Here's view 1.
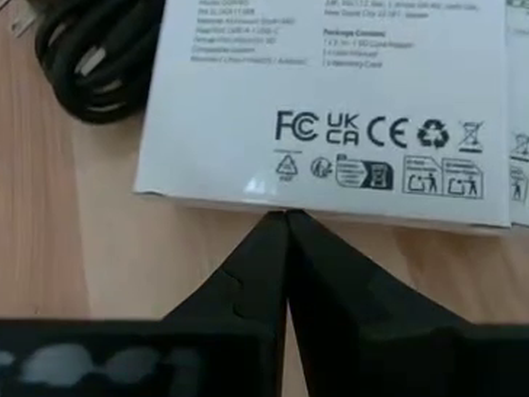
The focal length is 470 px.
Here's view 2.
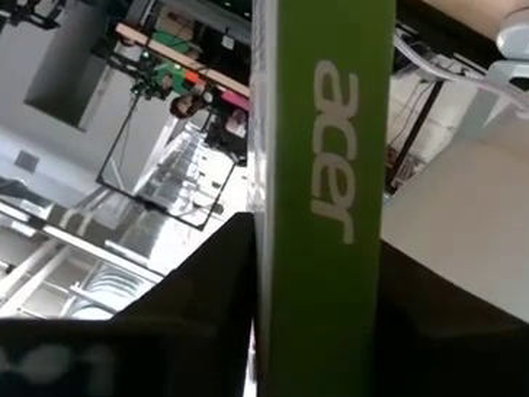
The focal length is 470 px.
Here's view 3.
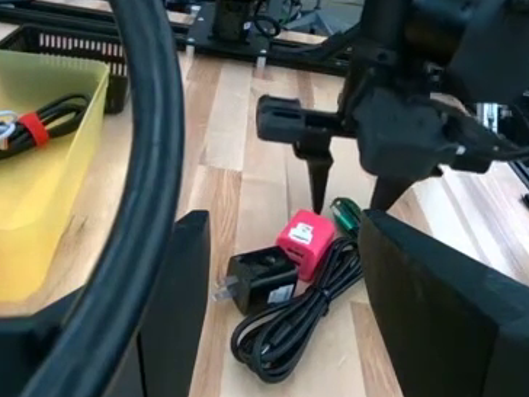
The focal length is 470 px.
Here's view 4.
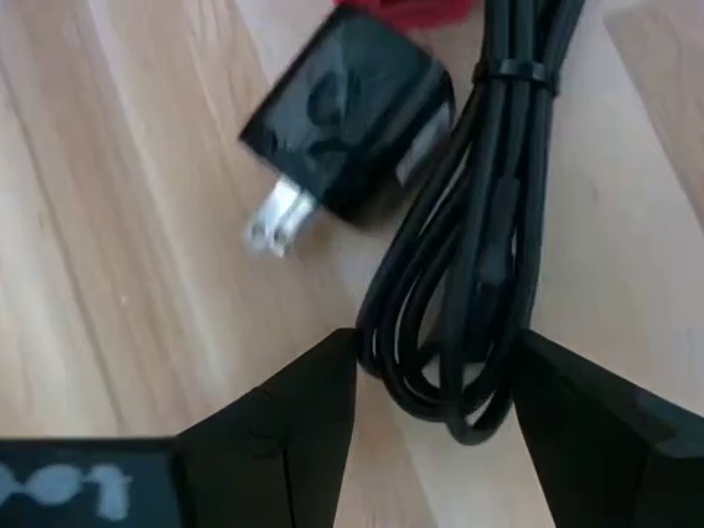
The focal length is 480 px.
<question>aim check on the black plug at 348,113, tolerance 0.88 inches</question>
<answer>nope</answer>
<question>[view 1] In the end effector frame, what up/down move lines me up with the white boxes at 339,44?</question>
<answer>About 1.6 inches up.</answer>
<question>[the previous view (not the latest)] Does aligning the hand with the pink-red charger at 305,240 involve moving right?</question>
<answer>yep</answer>
